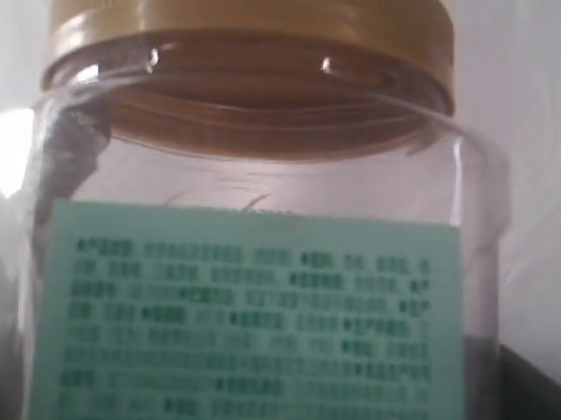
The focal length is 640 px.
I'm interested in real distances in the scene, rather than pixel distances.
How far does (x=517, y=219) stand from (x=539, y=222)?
0.065 feet

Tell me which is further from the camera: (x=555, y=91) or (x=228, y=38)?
(x=555, y=91)

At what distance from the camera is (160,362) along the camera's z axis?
7.6cm

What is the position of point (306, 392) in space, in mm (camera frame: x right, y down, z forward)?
(3, 22, 77)

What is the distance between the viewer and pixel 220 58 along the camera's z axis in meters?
0.083

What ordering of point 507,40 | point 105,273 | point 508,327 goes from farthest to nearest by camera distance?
point 508,327 > point 507,40 > point 105,273

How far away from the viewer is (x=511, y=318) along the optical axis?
69.2cm

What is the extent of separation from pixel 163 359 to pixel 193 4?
45mm

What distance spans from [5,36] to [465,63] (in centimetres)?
52.4

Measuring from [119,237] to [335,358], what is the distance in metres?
0.030

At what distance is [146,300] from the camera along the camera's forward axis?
0.250ft

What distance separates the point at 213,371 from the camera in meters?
0.076

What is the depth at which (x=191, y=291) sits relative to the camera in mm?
77

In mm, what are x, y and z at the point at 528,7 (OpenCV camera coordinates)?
(211, -174, 562)

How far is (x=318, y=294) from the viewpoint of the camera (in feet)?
0.260

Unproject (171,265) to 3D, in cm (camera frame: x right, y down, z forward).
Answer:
(-1.3, 0.7, 7.7)

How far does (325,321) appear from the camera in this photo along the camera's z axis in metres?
0.079

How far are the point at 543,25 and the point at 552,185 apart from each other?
0.150m

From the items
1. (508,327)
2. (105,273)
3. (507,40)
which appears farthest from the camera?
(508,327)

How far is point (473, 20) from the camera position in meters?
0.580

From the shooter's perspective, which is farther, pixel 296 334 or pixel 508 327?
pixel 508 327

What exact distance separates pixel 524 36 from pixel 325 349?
22.09 inches

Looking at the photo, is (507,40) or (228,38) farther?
(507,40)
